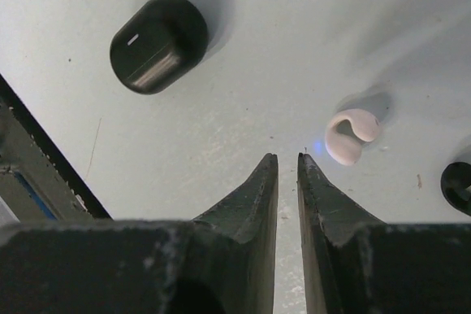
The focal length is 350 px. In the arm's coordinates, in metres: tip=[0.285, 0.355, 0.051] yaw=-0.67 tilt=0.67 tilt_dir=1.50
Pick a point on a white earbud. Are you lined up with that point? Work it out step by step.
White earbud: pixel (344, 147)
Going straight down, the gripper lands at: (316, 131)
Gap right in the picture ≈ 0.016 m
Gap up in the picture ≈ -0.004 m
Picture right, in the arm's axes = (cos(yaw), sin(yaw)) = (cos(-0.67), sin(-0.67)) = (0.784, -0.621)
Picture up, in the arm's axes = (-sin(yaw), cos(yaw)) = (0.621, 0.784)
Move = gap right × picture right + gap up × picture up = 0.016 × (0.784, -0.621) + (-0.004) × (0.621, 0.784) = (0.010, -0.013) m
Target = tip + move = (0.285, 0.355) + (0.010, -0.013) = (0.295, 0.342) m
Length of the move = √(0.010² + (-0.013)²) = 0.016 m
Lined up (within 0.02 m)? 0.016 < 0.02, so yes
